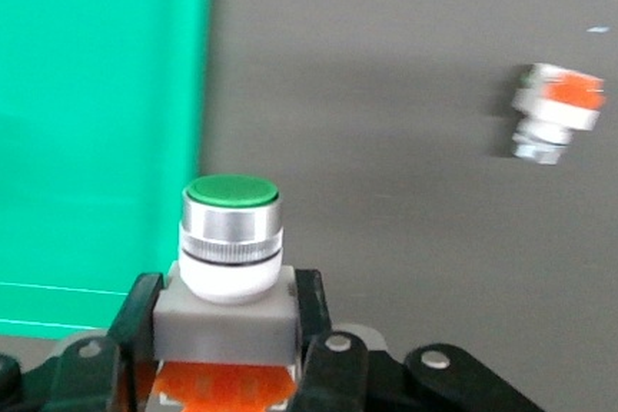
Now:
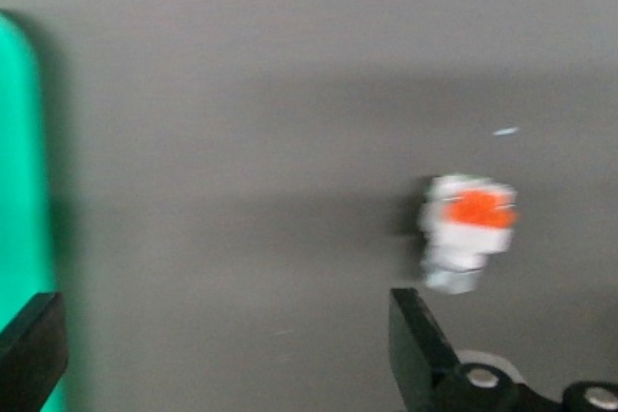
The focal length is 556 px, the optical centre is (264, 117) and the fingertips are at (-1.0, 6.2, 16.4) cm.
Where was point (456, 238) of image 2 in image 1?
[550, 115]
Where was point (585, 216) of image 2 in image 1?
out of view
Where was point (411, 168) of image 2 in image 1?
[513, 54]
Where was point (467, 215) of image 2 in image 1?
[562, 95]
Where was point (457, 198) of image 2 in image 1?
[554, 80]
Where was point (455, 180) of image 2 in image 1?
[551, 68]
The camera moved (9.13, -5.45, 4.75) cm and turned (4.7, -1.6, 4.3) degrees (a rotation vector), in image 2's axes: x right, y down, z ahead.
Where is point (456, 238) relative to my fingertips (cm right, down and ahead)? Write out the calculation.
Same point in image 1: (550, 115)
Lens distortion: small
Corrected for the turn = (550, 115) rotated by (-4.7, 1.6, -4.3) degrees = (571, 139)
Parallax in x = 571 - 456 = 115 px
Pixels from centre = 571 - 264 = 307 px
Depth = (focal length · move right - pixels from centre · move ahead) / parallax = (556 · 9.13 - 307 · 4.75) / 115 = (5076.28 - 1458.25) / 115 = 3618.03 / 115 = 31.5 cm
Right of the camera = (x - centre x) · depth / focal length = (456 - 264) · 31.5 / 556 = 10.9 cm
Down from the camera = (y - centre y) · depth / focal length = (238 - 117) · 31.5 / 556 = 6.9 cm
From the fingertips = (right, down, depth) - fingertips = (10.9, 6.9, 31.5) - (-1.0, 6.2, 16.4) = (11.9, 0.7, 15.1) cm
Would the fingertips close on that exact spot? no
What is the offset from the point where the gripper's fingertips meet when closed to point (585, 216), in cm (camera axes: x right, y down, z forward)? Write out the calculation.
Same point in image 1: out of view, so can't triangulate
Depth ≈ 33.5 cm
Right of the camera ≈ 19.5 cm
Down from the camera ≈ 6.0 cm
From the fingertips = (right, down, depth) - fingertips = (19.5, 6.0, 33.5) - (-1.0, 6.2, 16.4) = (20.5, -0.2, 17.1) cm
Would the fingertips close on that exact spot? no
